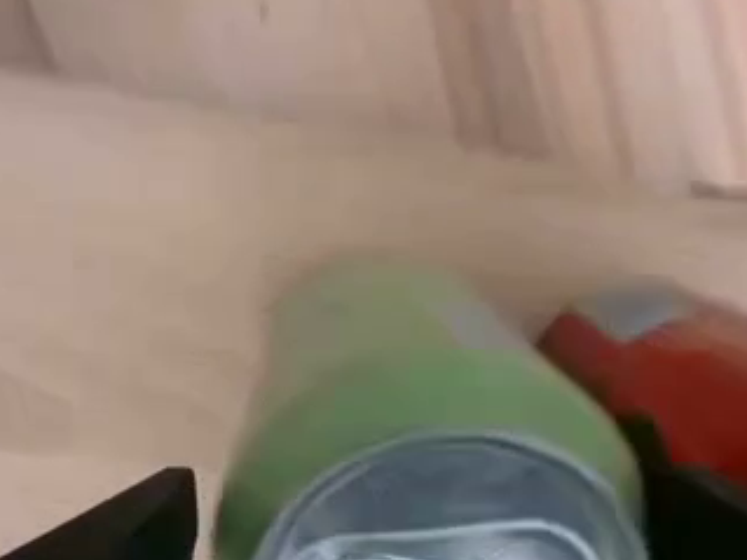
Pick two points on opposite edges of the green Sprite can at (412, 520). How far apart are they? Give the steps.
Physical span ≈ 5.8 cm
Opposite edges: (218, 520), (640, 520)
Apparent span = 640 - 218 = 422 px
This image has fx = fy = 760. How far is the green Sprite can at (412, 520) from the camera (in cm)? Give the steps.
Distance = focal length · physical span / apparent span = 760 · 5.8 / 422 = 10.4 cm
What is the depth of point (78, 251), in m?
0.21
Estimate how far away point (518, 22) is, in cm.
24.8
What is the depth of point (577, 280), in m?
0.22
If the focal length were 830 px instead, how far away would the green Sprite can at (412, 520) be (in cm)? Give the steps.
Distance = focal length · physical span / apparent span = 830 · 5.8 / 422 = 11.4 cm
